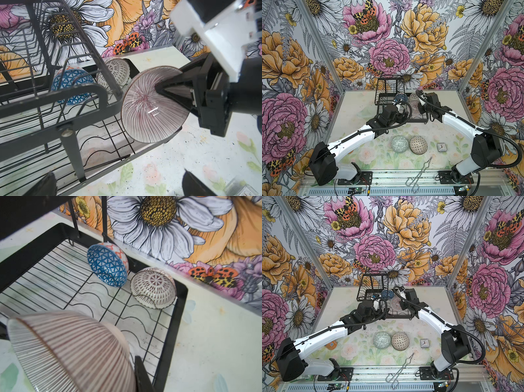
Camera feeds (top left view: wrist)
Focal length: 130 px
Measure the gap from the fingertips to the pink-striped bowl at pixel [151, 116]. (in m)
0.155 metres

